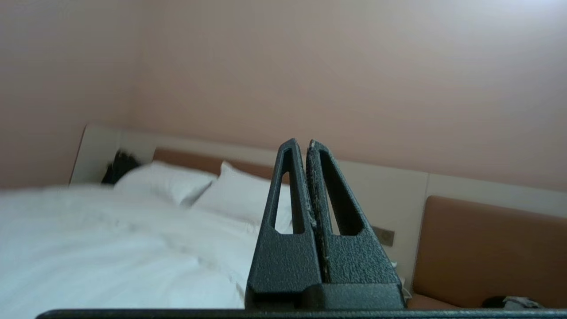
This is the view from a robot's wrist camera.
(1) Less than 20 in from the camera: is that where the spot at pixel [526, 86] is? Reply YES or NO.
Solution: NO
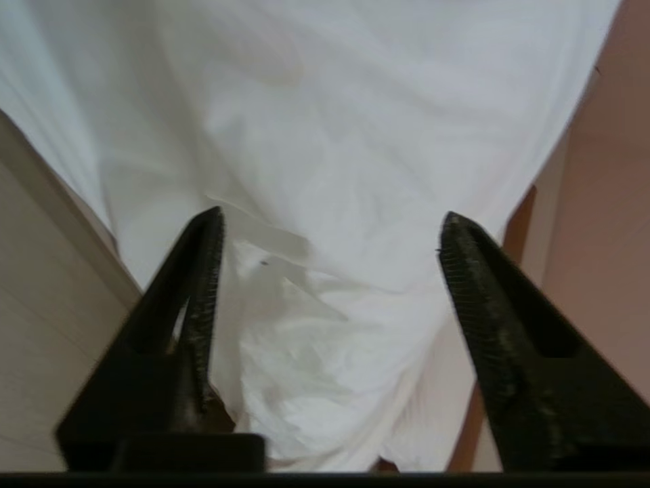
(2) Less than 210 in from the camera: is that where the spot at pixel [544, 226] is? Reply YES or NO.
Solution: YES
